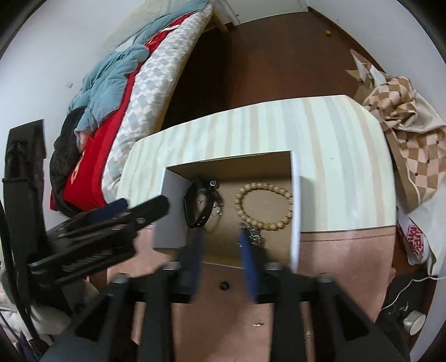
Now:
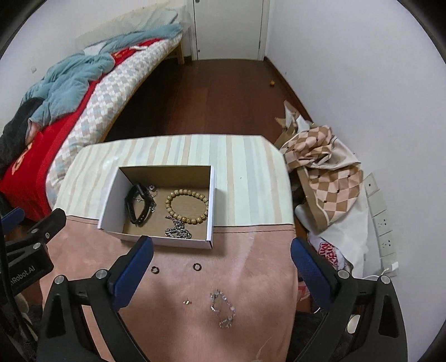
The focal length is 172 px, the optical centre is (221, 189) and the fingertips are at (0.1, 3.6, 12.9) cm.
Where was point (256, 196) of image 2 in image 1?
[354, 184]
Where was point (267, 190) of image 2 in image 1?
[367, 175]
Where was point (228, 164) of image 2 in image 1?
[312, 140]
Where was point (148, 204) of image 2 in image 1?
[212, 205]
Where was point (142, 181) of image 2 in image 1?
[203, 174]
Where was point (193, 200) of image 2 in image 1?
[271, 197]
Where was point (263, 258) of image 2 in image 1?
[359, 275]
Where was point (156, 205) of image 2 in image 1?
[223, 206]
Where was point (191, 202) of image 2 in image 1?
[269, 199]
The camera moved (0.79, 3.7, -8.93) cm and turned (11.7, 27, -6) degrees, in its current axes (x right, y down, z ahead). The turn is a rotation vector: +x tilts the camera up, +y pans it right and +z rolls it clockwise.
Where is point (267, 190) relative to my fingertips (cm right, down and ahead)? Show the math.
Same point in image 1: (367, 175)
Lens distortion: large, but it has little effect on this depth
With the camera's turn undone = (367, 175) rotated by (-11.7, -27, 6) degrees = (261, 218)
Parallax in y = 218 - 190 = 28 px
Pixels from centre = 218 - 189 = 29 px
Depth = (focal length * move down - pixels from centre * move ahead) / parallax = (172 * 3.7 - 29 * (-8.93)) / 28 = (636.4 - (-258.97)) / 28 = 895.37 / 28 = 32.0 cm
Right of the camera = (x - centre x) * depth / focal length = (267 - 221) * 32.0 / 172 = 8.6 cm
Down from the camera = (y - centre y) * depth / focal length = (190 - 189) * 32.0 / 172 = 0.2 cm
Offset = (right, down, depth) - fingertips = (8.6, 0.2, 32.0) - (0.1, 3.6, 12.9) = (8.5, -3.4, 19.1) cm
Between the fingers? no
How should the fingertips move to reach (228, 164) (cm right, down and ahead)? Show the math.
Same point in image 1: (312, 140)
Lens distortion: too large to triangulate
Depth ~ 35.5 cm
Right of the camera ~ 1.3 cm
Down from the camera ~ -5.1 cm
Offset = (right, down, depth) - fingertips = (1.3, -5.1, 35.5) - (0.1, 3.6, 12.9) = (1.2, -8.7, 22.6) cm
Between the fingers? no
